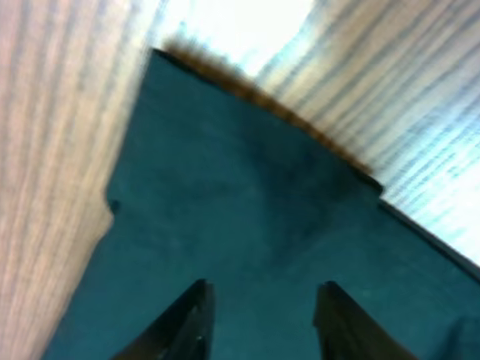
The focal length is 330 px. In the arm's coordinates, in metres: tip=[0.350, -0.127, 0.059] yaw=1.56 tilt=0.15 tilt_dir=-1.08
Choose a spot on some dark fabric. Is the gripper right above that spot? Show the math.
Dark fabric: pixel (248, 211)
Where the gripper would land: (283, 190)
Gap right in the picture: about -0.016 m
Gap up in the picture: about -0.014 m
Picture right, in the arm's axes = (cos(yaw), sin(yaw)) = (cos(1.56), sin(1.56)) = (0.011, 1.000)
Picture up, in the arm's axes = (-sin(yaw), cos(yaw)) = (-1.000, 0.011)
Move = gap right * picture right + gap up * picture up = -0.016 * (0.011, 1.000) + (-0.014) * (-1.000, 0.011) = (0.014, -0.016) m
Goal = tip + move = (0.350, -0.127) + (0.014, -0.016) = (0.364, -0.143) m
Length of the move = sqrt(0.014^2 + (-0.016)^2) = 0.021 m
Lined up (within 0.02 m)? 0.021 >= 0.02, so no
